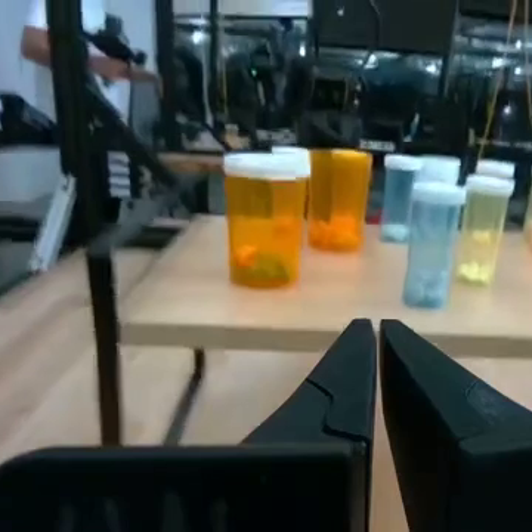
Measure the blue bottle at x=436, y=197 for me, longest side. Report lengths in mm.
Roughly 65 millimeters.
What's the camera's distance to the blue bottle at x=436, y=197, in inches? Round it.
I'd say 9 inches.
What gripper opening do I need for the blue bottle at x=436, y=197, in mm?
Roughly 23 millimeters.
